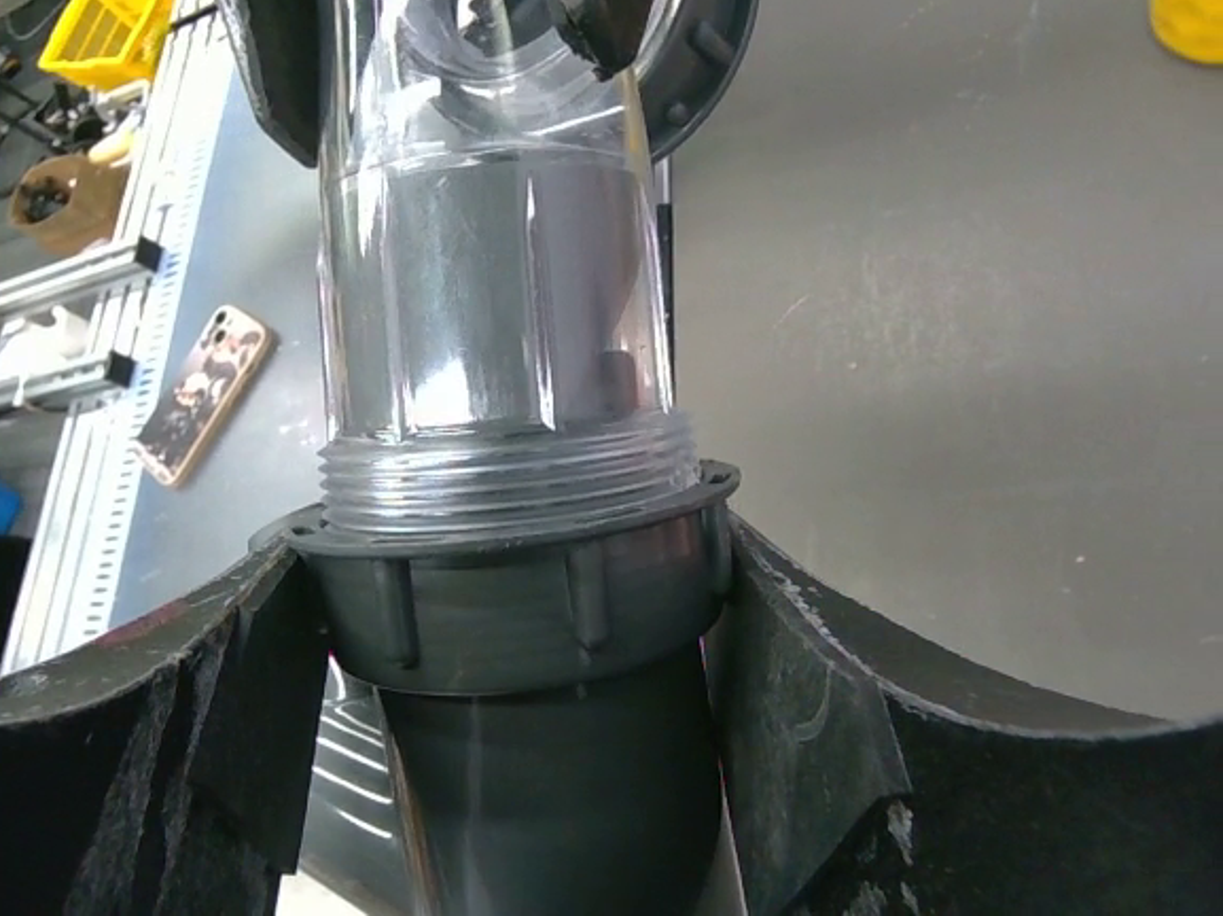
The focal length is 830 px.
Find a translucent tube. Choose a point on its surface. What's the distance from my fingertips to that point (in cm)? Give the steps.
Where the fingertips would meet: at (523, 527), depth ≈ 14.9 cm
Translucent tube: at (499, 370), depth ≈ 10.4 cm
Ahead = object depth − fingertip depth = 10.4 − 14.9 = -4.5 cm
Right of the fingertips ≈ -0.2 cm
Down from the fingertips ≈ -2.6 cm
Distance = √(ahead² + right² + down²) = √((-4.5)² + (-0.2)² + (-2.6)²) = 5.2 cm
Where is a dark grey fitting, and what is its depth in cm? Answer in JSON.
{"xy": [429, 618], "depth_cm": 10.3}
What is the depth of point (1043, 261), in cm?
42.4
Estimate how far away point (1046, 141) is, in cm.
44.4
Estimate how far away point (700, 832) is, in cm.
11.5
